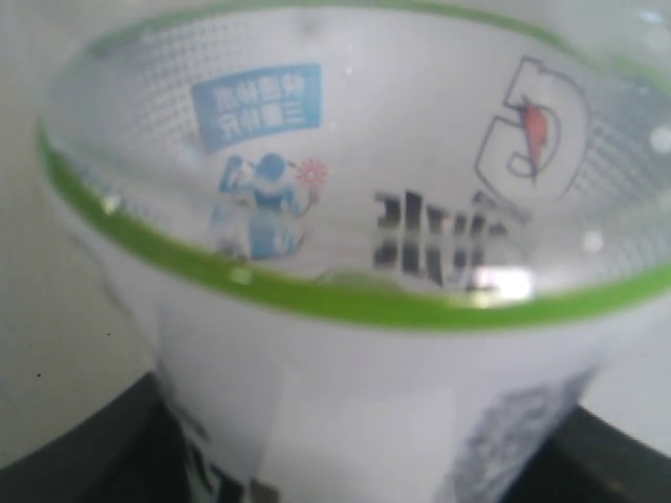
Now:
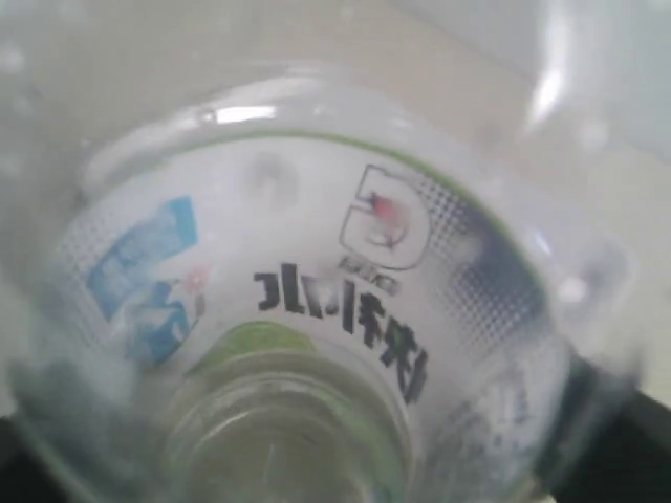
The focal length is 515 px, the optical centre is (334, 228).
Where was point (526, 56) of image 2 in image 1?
out of view
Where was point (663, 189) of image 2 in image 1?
out of view
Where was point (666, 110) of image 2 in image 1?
out of view
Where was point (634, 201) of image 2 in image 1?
out of view
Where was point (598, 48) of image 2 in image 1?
out of view
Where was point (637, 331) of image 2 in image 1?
out of view
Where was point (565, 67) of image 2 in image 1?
out of view
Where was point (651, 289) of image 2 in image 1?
out of view
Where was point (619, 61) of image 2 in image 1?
out of view
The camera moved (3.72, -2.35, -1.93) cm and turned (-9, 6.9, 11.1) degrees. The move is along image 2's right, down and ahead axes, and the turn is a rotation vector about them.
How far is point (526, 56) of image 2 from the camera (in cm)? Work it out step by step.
Match in image 1: out of view, so can't triangulate
Depth by eye ≈ 39.7 cm
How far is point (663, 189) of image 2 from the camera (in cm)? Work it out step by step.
Match in image 1: out of view, so can't triangulate
Depth by eye ≈ 32.7 cm
